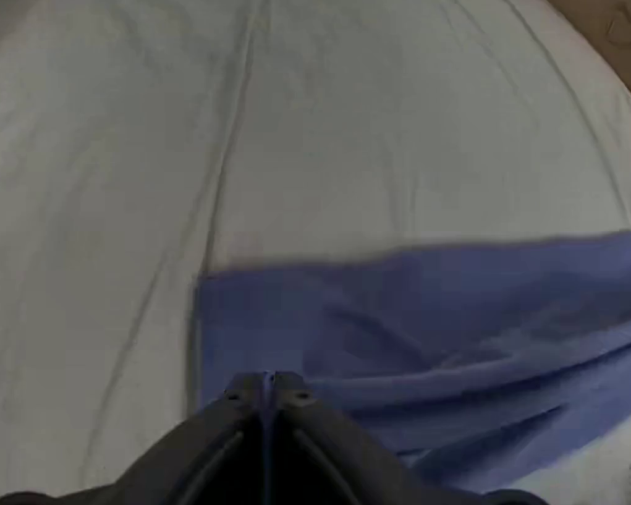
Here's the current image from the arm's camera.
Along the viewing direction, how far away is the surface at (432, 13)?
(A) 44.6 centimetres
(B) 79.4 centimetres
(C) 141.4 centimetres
(A)

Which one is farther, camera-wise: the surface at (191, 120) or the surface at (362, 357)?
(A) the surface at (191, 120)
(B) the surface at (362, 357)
(A)

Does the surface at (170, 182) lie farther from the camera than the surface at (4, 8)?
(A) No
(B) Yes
(A)

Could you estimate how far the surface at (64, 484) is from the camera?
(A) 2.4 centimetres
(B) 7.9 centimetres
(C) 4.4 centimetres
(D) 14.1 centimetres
(D)

